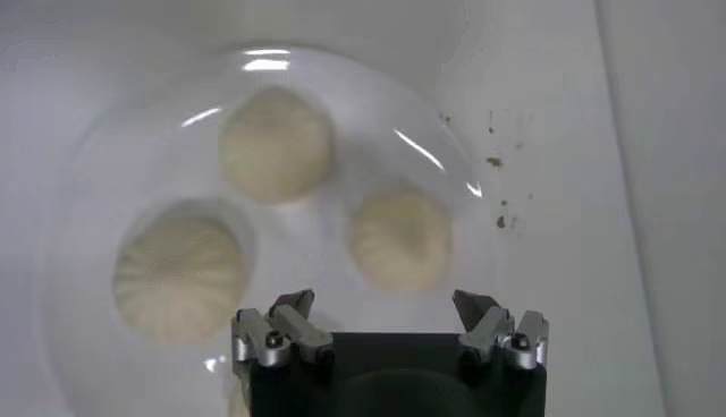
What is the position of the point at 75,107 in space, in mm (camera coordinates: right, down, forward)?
(-210, -76, 268)

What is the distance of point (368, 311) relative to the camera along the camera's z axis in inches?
11.65

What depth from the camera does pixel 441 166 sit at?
319mm

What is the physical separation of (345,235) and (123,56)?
21.6 centimetres

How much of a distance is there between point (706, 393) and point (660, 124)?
0.793ft

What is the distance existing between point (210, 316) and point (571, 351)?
316mm

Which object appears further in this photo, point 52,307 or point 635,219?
point 635,219

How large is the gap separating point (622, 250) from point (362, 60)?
1.043 ft

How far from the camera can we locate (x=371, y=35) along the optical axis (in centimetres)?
33.8

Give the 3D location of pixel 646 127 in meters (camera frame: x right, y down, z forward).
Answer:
(0.273, -0.084, 0.365)

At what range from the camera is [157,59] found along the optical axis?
0.29 metres

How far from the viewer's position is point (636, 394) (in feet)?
1.18

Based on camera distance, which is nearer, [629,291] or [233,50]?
[233,50]

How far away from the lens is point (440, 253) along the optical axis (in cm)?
31.6

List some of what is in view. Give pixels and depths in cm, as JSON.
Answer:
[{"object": "plate", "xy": [102, 170], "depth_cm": 24.5}]

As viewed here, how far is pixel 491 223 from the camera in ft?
1.06

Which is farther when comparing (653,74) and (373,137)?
(653,74)

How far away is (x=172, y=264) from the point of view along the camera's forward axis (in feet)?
0.74
